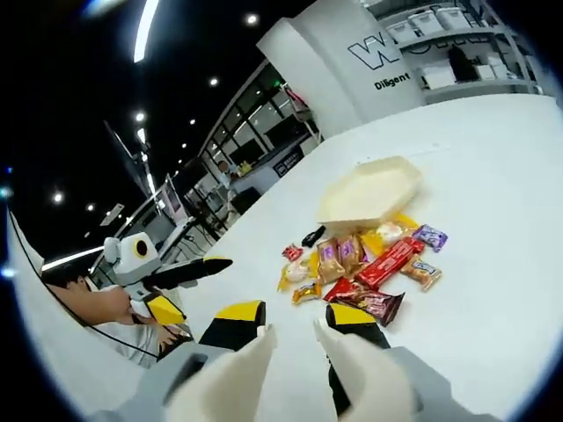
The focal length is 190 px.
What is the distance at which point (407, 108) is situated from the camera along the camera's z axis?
176.9 centimetres

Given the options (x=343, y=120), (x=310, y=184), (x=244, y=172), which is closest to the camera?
(x=310, y=184)

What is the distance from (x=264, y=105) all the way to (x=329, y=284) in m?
4.131

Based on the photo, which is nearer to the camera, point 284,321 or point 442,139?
point 284,321

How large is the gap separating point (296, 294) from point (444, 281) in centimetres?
18.8

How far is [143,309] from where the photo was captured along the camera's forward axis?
0.124 meters

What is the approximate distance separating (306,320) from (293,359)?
0.174 feet

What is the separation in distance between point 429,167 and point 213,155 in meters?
6.119

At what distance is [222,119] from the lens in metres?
4.235

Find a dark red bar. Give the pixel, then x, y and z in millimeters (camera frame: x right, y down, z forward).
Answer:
(369, 301), at (78, 83, 163)

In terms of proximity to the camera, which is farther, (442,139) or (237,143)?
(237,143)

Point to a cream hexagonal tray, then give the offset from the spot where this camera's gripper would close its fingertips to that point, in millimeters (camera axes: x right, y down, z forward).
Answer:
[369, 189], offset (144, -116, 218)

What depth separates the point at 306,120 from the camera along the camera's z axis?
95.93 inches

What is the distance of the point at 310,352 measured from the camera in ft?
0.539

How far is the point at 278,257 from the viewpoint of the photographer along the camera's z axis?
1.175 feet

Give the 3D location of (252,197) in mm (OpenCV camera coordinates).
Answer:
(-596, -331, 2705)

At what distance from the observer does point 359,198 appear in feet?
1.133

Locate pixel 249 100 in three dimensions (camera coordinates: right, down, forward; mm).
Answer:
(-962, -2677, 3481)

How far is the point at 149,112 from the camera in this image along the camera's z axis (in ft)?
7.654
